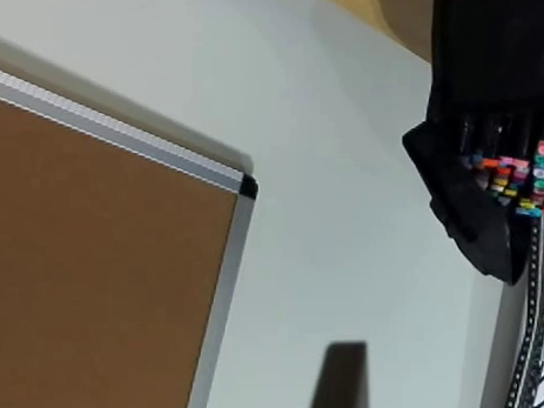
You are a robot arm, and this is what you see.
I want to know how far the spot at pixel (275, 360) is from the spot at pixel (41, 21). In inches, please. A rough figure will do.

13

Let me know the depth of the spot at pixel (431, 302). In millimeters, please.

920

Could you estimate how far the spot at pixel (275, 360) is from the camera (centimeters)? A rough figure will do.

79

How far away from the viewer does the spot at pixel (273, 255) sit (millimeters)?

793

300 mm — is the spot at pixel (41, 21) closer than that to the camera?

nope

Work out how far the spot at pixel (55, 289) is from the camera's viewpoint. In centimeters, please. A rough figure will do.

67

